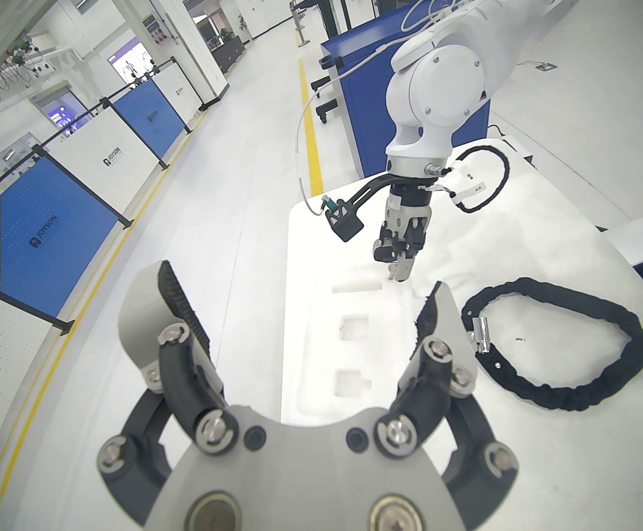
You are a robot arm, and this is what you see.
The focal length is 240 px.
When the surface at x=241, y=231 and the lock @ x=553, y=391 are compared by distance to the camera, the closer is the lock @ x=553, y=391.
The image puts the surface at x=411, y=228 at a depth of 326mm.
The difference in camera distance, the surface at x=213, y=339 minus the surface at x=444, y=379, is 1333mm.
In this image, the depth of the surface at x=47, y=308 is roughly 2100mm.
